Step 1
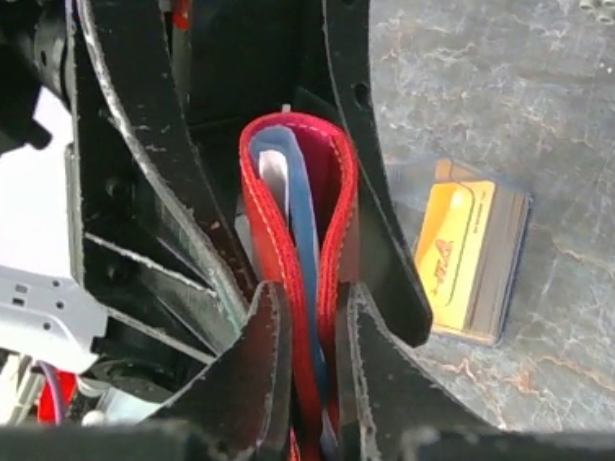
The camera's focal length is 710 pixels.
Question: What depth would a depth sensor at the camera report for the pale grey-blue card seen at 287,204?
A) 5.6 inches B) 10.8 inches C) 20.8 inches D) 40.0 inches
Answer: A) 5.6 inches

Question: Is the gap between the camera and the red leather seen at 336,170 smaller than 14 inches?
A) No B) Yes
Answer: B) Yes

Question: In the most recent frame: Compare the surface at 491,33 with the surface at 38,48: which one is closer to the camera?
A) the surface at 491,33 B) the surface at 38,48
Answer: B) the surface at 38,48

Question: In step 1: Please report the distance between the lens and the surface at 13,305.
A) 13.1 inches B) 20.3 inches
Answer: B) 20.3 inches

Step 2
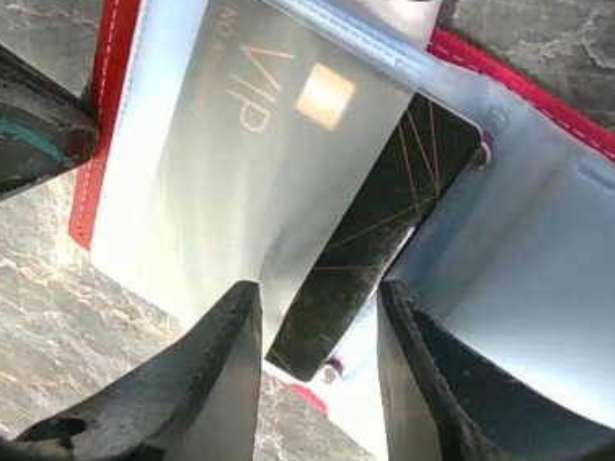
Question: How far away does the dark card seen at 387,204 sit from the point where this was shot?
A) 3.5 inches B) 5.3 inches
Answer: B) 5.3 inches

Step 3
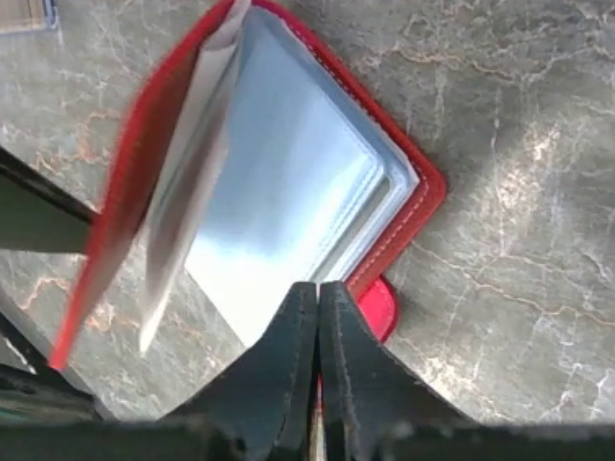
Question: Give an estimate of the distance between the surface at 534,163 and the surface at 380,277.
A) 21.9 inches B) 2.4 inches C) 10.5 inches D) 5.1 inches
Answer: B) 2.4 inches

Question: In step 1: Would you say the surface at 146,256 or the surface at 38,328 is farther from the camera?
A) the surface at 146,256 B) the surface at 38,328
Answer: B) the surface at 38,328

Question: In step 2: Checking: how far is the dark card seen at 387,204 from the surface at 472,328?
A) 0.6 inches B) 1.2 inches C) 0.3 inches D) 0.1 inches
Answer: B) 1.2 inches

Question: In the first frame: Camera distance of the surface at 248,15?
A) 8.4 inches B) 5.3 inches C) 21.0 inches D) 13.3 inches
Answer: A) 8.4 inches

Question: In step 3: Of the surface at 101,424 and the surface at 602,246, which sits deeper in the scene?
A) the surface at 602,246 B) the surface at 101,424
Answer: A) the surface at 602,246

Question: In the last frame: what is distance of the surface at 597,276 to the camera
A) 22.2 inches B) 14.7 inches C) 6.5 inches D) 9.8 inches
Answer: C) 6.5 inches

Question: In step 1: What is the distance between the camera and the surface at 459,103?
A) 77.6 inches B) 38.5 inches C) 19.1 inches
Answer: C) 19.1 inches

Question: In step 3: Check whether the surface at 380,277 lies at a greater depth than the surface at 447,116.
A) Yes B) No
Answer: A) Yes

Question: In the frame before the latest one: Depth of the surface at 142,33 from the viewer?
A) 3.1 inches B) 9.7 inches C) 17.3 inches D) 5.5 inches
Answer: D) 5.5 inches

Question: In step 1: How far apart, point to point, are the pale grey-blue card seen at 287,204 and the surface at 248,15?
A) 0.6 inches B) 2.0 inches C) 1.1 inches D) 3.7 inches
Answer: D) 3.7 inches

